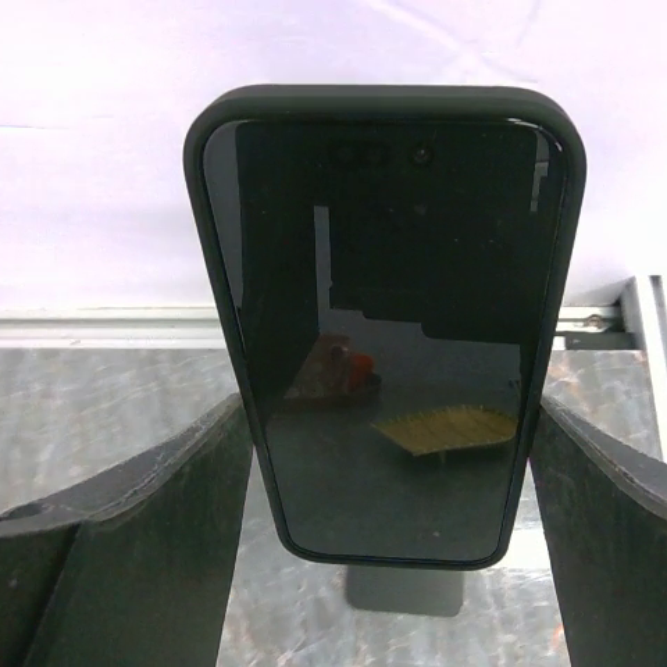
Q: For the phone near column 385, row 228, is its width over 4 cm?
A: yes
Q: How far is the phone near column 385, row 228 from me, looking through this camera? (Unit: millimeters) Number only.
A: 107
